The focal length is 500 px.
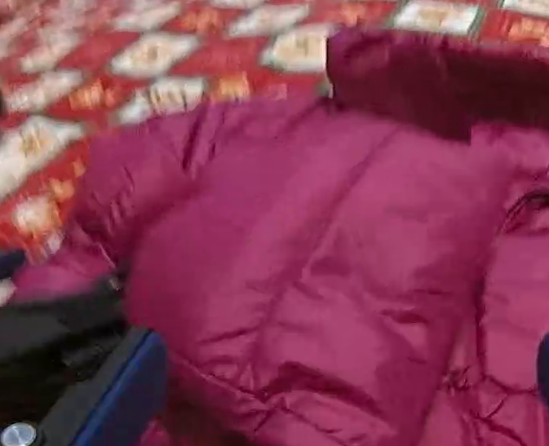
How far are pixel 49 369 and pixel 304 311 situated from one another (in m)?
0.083

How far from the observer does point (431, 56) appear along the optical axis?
0.253 metres

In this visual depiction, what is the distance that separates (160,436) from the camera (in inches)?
6.13

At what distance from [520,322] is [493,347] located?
0.016m

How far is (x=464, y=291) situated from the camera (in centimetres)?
17.3

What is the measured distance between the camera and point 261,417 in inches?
5.23

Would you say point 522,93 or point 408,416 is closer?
point 408,416

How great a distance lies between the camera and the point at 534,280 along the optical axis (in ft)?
0.608

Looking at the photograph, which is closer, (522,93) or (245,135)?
(522,93)

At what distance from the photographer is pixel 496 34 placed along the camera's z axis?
0.403 m

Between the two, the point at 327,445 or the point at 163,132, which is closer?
the point at 327,445

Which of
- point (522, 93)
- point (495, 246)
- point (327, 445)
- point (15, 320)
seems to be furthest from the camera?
point (522, 93)

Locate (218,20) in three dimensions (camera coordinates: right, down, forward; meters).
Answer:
(-0.072, -0.238, 0.563)

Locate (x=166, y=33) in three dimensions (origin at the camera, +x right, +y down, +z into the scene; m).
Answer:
(-0.135, -0.222, 0.561)

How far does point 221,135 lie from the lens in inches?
11.47

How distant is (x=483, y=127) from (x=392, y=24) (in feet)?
0.775

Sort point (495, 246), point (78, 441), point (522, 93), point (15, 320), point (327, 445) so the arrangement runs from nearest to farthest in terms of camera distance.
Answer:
point (78, 441) < point (327, 445) < point (15, 320) < point (495, 246) < point (522, 93)

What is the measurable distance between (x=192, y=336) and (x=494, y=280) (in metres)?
0.122

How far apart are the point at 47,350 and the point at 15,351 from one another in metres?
0.012

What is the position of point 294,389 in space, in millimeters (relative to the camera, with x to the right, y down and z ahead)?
(5, 47, 137)

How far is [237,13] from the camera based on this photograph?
1.865 feet

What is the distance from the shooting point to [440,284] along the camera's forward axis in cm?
16.5

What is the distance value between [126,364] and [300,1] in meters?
0.555
